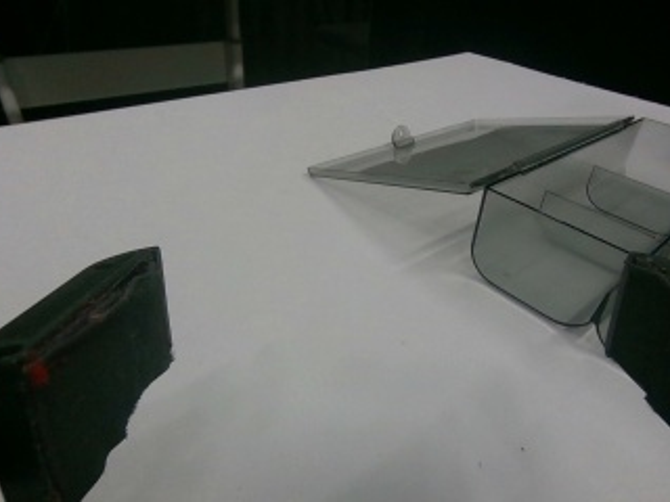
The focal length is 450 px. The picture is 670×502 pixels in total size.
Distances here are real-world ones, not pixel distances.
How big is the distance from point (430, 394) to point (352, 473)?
3.9 cm

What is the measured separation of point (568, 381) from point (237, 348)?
0.12 m

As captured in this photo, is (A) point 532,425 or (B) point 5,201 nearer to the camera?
(A) point 532,425

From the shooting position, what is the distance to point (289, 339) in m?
0.17

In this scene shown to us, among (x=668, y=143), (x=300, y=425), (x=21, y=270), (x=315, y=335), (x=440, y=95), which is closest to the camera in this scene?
(x=300, y=425)

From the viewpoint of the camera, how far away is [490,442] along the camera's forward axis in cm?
14.1

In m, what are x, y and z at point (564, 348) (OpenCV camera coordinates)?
(0.090, 0.038, 0.175)

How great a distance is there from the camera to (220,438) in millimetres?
139

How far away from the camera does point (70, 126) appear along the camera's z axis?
34.3cm

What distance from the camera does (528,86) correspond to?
19.84 inches

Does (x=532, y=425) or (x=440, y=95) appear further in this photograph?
(x=440, y=95)

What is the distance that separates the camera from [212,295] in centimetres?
19.4

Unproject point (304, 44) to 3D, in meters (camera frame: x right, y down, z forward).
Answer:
(-0.137, -0.943, 2.067)

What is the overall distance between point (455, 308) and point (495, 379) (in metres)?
0.04

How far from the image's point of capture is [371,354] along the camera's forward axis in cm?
16.9

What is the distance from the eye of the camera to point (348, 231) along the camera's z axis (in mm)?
238

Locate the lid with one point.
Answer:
(467,157)

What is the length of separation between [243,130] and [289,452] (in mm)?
270
